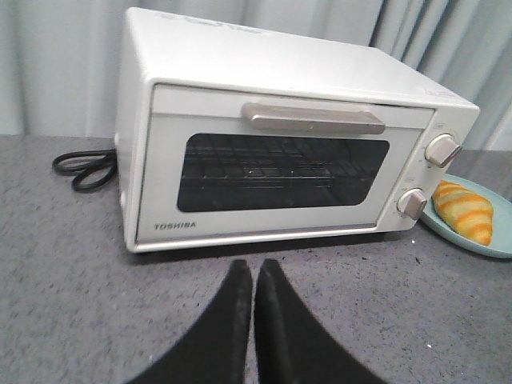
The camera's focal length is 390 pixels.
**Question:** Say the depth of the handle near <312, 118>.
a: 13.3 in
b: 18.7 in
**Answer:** a

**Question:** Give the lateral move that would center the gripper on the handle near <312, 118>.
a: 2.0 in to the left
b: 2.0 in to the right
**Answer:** b

